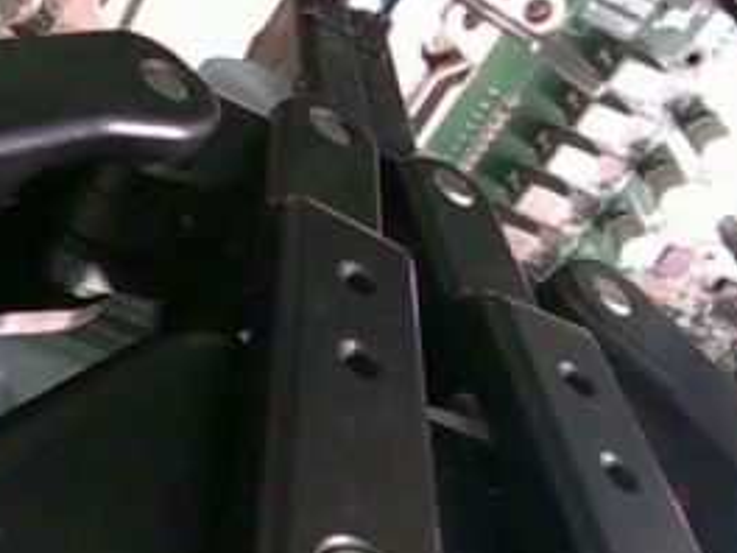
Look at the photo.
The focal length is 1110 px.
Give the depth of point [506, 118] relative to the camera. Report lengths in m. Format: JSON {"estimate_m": 0.216}
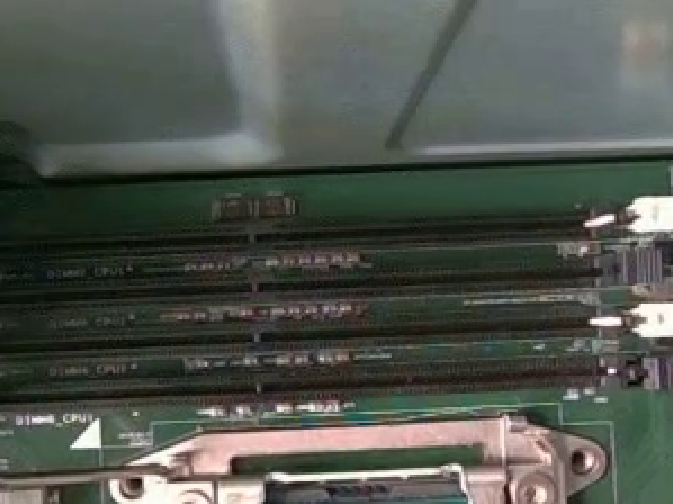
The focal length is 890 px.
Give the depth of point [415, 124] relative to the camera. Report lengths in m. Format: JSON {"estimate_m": 0.156}
